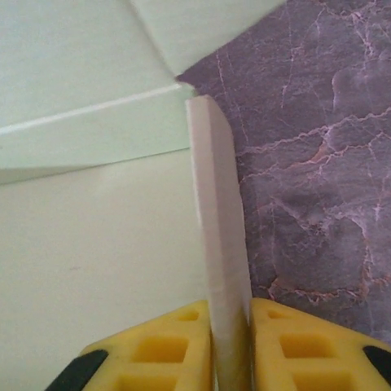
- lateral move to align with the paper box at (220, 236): left 0.003 m
